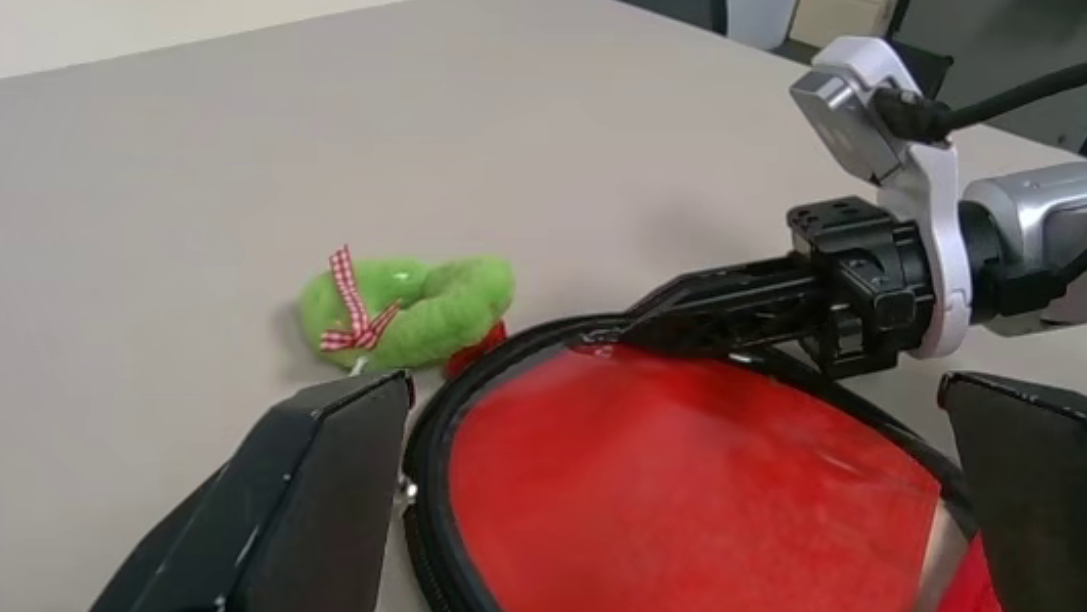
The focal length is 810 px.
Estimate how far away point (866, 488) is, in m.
0.270
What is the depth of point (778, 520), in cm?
25.5
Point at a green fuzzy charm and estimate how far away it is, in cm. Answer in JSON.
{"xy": [424, 314], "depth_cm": 27.8}
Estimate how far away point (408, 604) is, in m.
0.212
